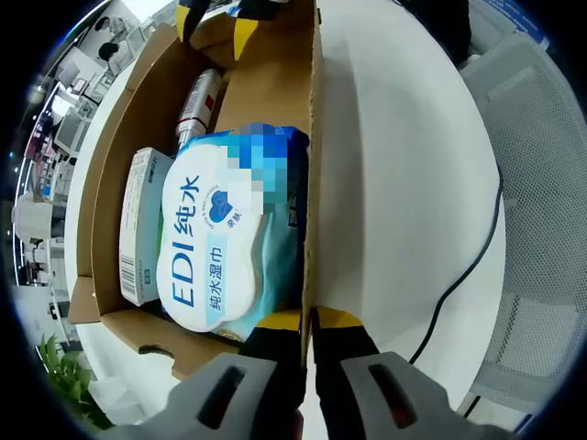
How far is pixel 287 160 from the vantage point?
0.321 ft

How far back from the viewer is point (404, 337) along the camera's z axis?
0.122m

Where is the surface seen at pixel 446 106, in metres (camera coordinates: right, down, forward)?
(0.151, -0.124, 0.137)

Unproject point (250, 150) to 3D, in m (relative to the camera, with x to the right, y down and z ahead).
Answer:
(-0.029, -0.039, 0.097)

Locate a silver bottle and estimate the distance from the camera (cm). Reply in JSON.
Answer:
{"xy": [199, 100], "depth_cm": 14.2}

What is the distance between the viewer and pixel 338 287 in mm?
136

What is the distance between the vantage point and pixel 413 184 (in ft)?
0.444

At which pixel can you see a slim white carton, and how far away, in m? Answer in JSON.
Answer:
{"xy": [139, 225], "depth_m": 0.097}

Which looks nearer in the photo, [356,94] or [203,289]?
[203,289]

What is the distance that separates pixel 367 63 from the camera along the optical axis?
0.155 meters

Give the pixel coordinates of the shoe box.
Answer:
(315, 137)

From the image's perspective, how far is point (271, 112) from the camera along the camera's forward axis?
15.7cm

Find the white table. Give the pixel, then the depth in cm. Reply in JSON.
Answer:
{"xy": [404, 183], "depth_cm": 13.7}

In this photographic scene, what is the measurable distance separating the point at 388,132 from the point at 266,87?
13.0 cm

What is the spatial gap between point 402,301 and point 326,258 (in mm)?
69

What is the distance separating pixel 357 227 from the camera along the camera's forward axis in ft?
0.455

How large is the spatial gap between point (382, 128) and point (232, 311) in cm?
17.2

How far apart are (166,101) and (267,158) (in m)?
0.143

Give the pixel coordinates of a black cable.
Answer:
(443, 299)

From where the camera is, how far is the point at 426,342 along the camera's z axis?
0.103 metres

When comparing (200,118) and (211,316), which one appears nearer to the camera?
(211,316)
